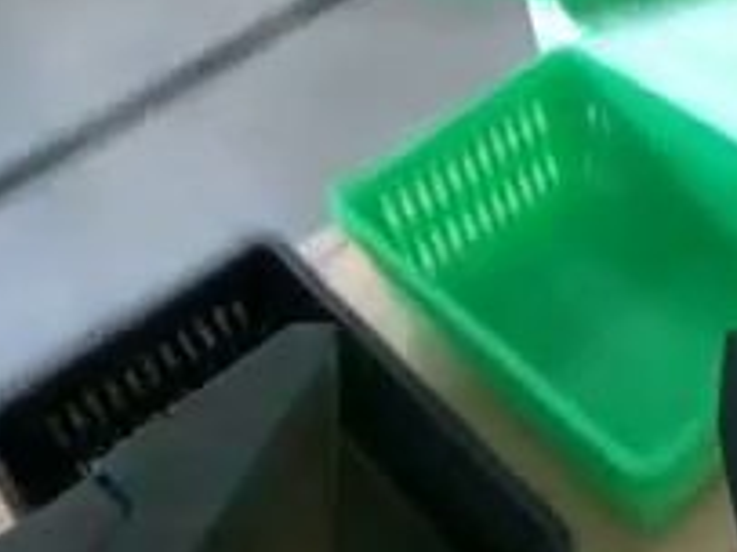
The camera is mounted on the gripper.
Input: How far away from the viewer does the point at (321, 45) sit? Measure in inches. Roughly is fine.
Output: Approximately 83 inches.
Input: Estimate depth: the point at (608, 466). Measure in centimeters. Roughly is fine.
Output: Its depth is about 35 centimeters.
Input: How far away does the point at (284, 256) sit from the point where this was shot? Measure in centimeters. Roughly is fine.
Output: That's 40 centimeters.
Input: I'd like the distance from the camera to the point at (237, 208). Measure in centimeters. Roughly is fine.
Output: It's roughly 188 centimeters from the lens.
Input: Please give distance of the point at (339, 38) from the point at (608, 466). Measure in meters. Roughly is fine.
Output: Around 1.82 meters.
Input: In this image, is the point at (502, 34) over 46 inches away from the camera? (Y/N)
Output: Y
